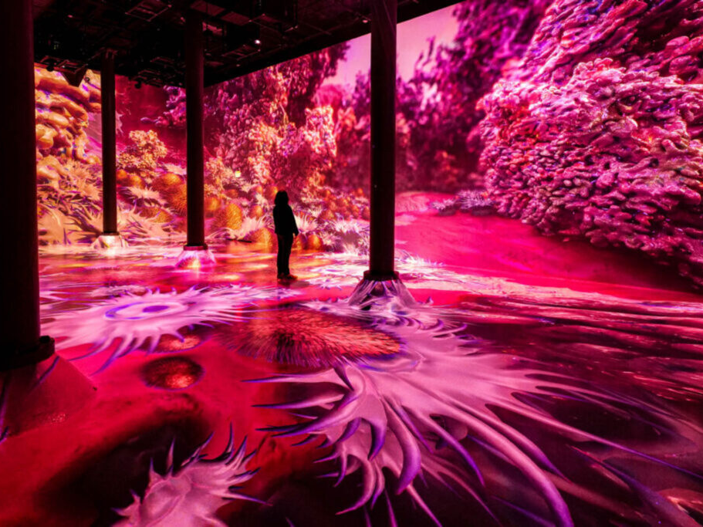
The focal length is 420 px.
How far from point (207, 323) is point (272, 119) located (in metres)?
7.41

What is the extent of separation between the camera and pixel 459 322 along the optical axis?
3.75 metres

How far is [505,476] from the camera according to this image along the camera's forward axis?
1593 mm

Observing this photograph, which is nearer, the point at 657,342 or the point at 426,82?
the point at 657,342

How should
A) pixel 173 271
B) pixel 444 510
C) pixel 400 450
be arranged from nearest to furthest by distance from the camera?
pixel 444 510
pixel 400 450
pixel 173 271

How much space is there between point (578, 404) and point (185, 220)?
11534 mm

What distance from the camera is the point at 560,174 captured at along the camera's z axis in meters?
5.89

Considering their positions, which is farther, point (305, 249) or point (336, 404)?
point (305, 249)

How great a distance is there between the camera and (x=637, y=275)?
5.43 meters

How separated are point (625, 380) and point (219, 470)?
2295mm

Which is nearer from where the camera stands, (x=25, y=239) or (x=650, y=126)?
(x=25, y=239)

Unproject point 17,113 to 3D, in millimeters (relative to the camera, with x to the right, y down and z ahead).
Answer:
(-1584, -713, 1960)

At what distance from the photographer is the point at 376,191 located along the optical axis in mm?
4312

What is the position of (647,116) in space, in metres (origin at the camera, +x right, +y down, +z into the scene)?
(3.57, -1.78, 5.19)

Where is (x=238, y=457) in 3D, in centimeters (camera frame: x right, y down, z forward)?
(-45, 77, 167)

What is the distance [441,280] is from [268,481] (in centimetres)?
470

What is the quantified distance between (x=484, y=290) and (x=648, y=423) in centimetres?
326

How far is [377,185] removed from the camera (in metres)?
4.30

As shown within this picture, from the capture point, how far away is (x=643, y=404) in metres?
2.19

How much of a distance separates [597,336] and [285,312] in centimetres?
270

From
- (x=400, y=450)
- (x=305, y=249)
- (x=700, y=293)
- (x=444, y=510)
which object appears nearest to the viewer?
(x=444, y=510)

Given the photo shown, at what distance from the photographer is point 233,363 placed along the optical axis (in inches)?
106

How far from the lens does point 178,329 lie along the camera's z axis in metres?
3.42
